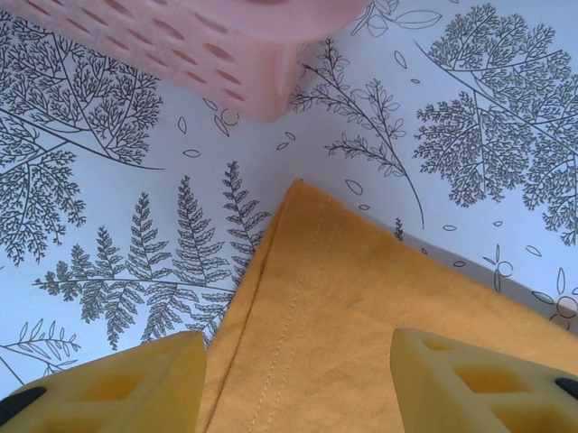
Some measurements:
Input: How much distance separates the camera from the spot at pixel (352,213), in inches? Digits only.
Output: 5.7
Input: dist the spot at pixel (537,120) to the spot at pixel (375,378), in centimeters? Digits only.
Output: 13.1
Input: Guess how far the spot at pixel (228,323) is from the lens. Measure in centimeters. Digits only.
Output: 13.9
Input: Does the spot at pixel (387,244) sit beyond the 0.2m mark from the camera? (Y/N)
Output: N
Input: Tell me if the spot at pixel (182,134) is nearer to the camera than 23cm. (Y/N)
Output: Y
